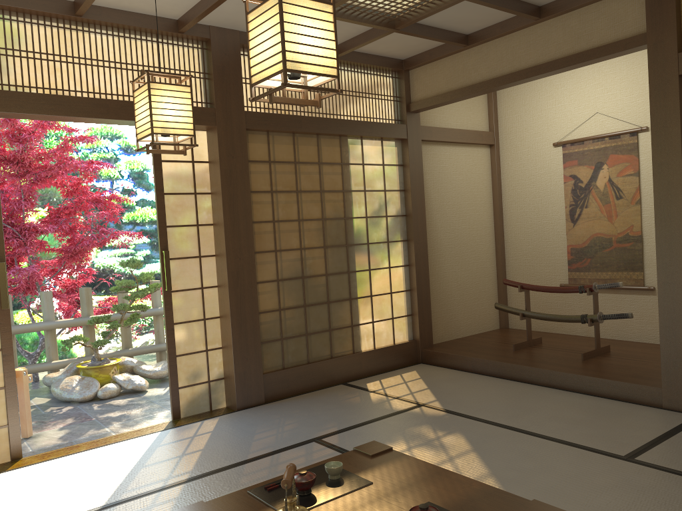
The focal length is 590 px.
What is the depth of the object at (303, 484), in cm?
227.6
